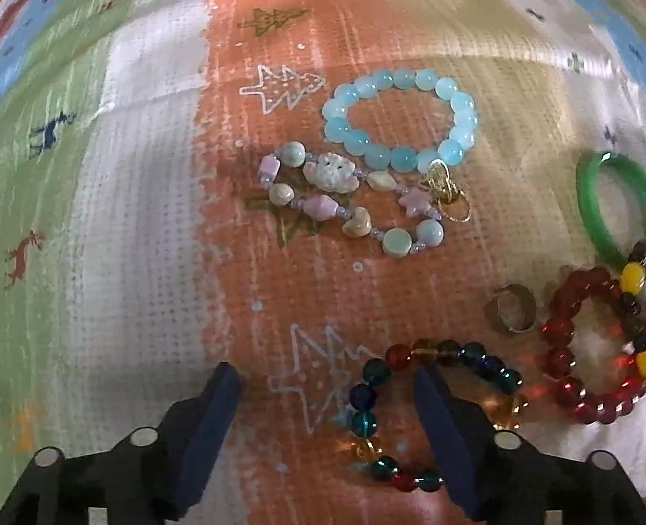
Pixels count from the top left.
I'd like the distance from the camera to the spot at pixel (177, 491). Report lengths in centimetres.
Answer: It's about 5.9 centimetres away.
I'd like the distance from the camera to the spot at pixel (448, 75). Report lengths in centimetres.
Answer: It's about 16.3 centimetres away.
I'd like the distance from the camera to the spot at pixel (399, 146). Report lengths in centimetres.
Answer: It's about 14.8 centimetres away.
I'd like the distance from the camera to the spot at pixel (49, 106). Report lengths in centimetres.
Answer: It's about 16.3 centimetres away.
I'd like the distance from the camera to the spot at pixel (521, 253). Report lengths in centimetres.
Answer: It's about 13.2 centimetres away.
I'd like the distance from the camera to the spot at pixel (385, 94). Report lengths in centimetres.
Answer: It's about 15.8 centimetres away.
